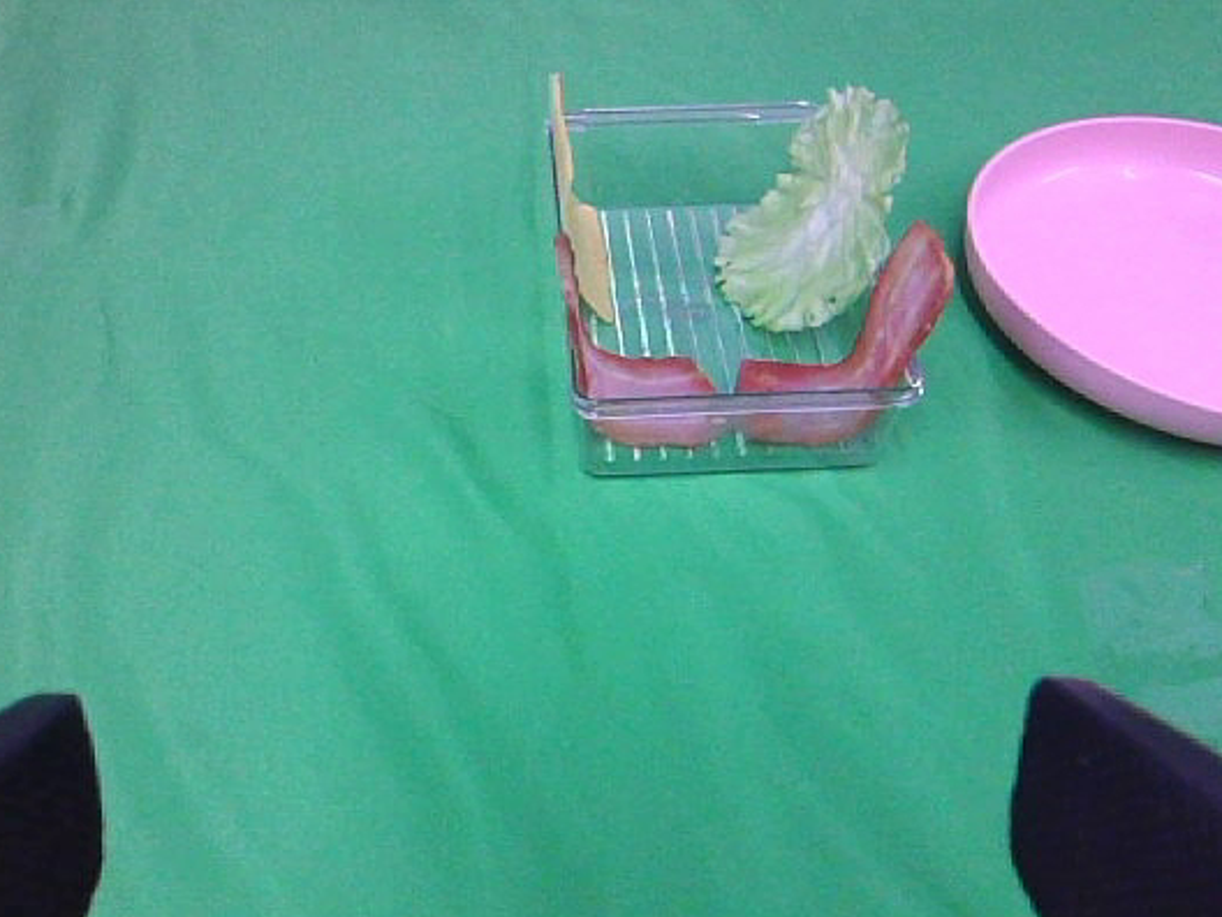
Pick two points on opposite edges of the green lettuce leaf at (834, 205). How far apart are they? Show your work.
Physical size: about 10.4 cm
Endpoints: (750, 318), (901, 116)
Apparent size = sqrt((901 - 750)^2 + (318 - 116)^2) = 252 px
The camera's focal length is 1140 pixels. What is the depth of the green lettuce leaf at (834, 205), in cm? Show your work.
Depth = focal length * physical size / apparent size = 1140 * 10.4 / 252 = 47.0 cm
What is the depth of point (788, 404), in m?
0.441
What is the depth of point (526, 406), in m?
0.486
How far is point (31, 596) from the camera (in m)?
0.421
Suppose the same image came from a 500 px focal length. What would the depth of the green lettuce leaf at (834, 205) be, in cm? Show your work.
Depth = focal length * physical size / apparent size = 500 * 10.4 / 252 = 20.6 cm
